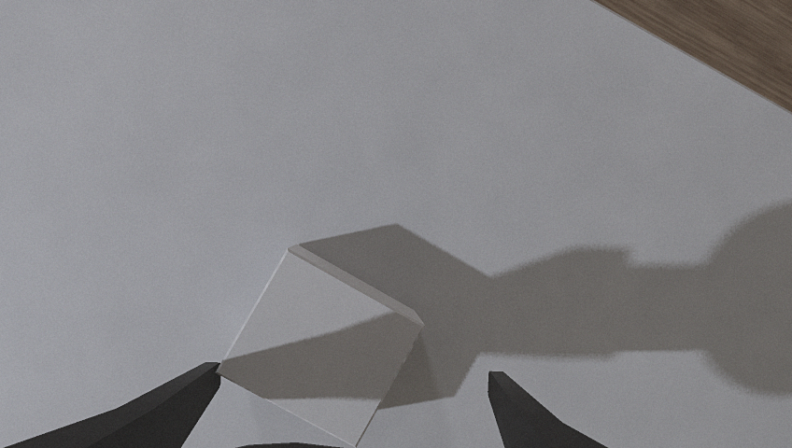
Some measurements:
Say the move that gets the fingers lined up with the block. (in mm)
Left 9 millimetres / up 12 millimetres

How far should you strafe to line up with the surface at (303,434)? (in mm)
Left 19 millimetres

How far left or right should I steer the arm to line up with the surface at (653,392)? (in mm)
Right 105 millimetres

